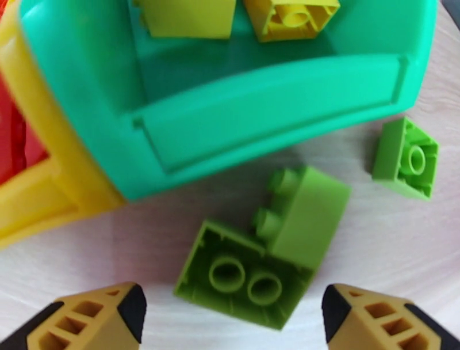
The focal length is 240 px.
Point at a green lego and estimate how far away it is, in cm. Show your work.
Pixel: (298, 227)
Opposite edges: (280, 258), (318, 171)
Apparent size = sqrt((318 - 280)**2 + (258 - 171)**2) = 95 px
True size ~ 3.1 cm
Depth = focal length * true size / apparent size = 240 * 3.1 / 95 = 7.8 cm
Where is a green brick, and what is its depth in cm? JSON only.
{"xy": [230, 276], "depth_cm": 9.1}
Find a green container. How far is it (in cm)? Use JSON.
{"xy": [167, 112], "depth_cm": 5.5}
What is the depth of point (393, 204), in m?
0.111
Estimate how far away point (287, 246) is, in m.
0.075
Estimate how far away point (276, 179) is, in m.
0.093
